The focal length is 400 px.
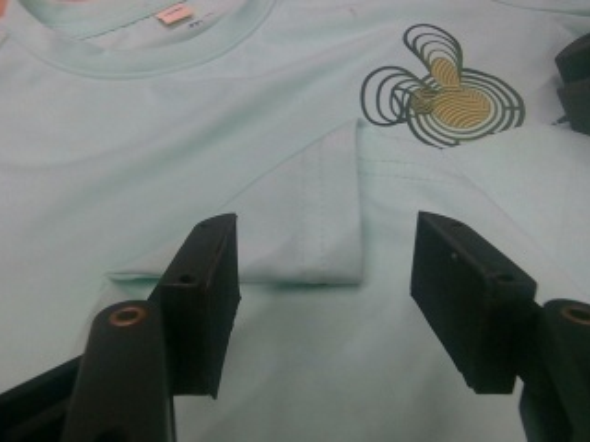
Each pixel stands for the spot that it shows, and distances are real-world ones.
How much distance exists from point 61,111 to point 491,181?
0.177m

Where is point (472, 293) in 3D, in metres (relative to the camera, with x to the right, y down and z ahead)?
(0.032, 0.013, 0.073)

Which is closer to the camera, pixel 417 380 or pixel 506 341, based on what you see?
pixel 506 341

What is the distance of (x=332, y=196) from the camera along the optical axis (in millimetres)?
129

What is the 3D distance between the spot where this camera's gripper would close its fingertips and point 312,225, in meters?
0.011

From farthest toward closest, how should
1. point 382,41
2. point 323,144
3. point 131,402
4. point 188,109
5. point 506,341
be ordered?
point 382,41 > point 188,109 > point 323,144 > point 506,341 > point 131,402

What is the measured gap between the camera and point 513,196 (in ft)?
0.502

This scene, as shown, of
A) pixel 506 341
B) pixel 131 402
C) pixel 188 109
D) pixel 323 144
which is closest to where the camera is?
pixel 131 402

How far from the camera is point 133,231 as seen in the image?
139 millimetres

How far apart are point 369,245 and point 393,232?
10 mm

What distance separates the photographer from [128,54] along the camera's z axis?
0.182 metres

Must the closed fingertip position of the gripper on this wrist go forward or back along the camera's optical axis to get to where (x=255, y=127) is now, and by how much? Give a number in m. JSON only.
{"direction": "forward", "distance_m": 0.051}

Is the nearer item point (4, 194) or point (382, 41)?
point (4, 194)

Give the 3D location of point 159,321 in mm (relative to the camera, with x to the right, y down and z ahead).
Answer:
(-22, 16, 63)

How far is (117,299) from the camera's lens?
12.6cm

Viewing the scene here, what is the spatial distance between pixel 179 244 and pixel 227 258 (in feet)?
0.167

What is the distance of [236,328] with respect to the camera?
0.406 feet

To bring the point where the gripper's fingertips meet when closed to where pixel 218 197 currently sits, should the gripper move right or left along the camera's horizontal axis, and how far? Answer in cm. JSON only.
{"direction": "left", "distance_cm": 3.5}

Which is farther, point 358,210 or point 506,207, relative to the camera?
point 506,207

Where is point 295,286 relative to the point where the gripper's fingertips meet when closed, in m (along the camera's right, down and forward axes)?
(-0.007, 0.013, 0.005)

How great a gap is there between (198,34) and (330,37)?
0.064m

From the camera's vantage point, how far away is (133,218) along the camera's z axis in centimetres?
14.1

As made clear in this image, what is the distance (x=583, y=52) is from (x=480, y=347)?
14.8cm

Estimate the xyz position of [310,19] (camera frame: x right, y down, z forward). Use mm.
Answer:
(8, -101, 199)

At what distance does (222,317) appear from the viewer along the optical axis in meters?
0.077

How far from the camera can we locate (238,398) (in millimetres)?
114

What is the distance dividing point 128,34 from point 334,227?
147 mm
